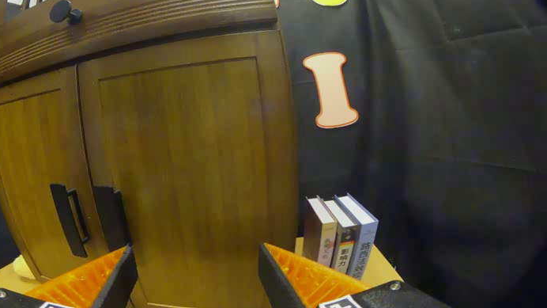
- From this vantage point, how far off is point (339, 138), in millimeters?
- Close to 977 millimeters.
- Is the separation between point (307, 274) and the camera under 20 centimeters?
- Yes
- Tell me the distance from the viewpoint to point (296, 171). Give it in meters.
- 0.298 meters.
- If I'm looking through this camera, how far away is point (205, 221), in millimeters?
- It's about 309 millimeters away.
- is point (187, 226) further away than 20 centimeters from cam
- Yes
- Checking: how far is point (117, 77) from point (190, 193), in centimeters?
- About 19.3 centimeters apart.
